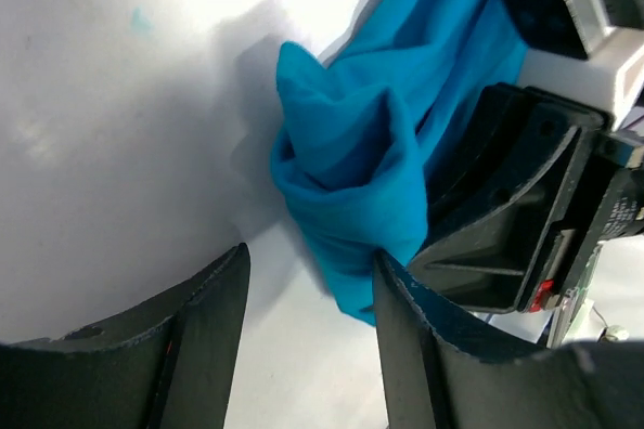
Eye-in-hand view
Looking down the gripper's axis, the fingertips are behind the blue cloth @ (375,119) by 1.9 cm.
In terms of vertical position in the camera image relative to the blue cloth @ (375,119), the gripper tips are further down.
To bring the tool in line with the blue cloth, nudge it right.
